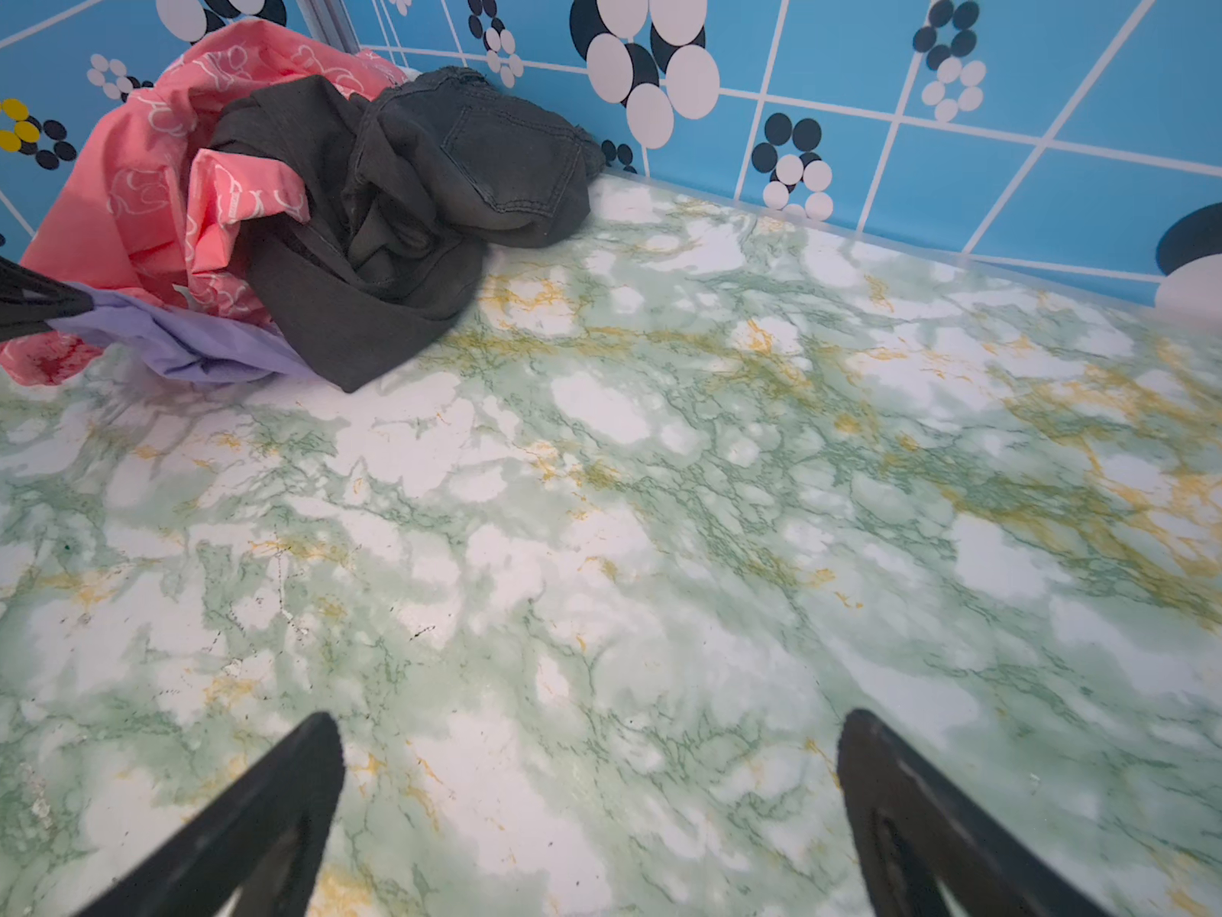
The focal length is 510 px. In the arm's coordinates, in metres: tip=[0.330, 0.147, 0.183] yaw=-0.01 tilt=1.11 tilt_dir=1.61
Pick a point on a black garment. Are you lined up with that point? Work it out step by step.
Black garment: at (360, 325)
Going straight down, the gripper lands at: (617, 806)
Gap right in the image ≈ -0.180 m
Gap up in the image ≈ 0.285 m
Image right, in the arm's axes = (cos(yaw), sin(yaw)) = (cos(-0.01), sin(-0.01)) = (1.000, -0.010)
Image up, in the arm's axes = (-sin(yaw), cos(yaw)) = (0.010, 1.000)
Move = gap right × image right + gap up × image up = -0.180 × (1.000, -0.010) + 0.285 × (0.010, 1.000) = (-0.177, 0.287) m
Target = tip + move = (0.330, 0.147) + (-0.177, 0.287) = (0.153, 0.434) m
Length of the move = √((-0.177)² + 0.287²) = 0.337 m
Lined up (within 0.02 m)? 0.337 ≥ 0.02, so no
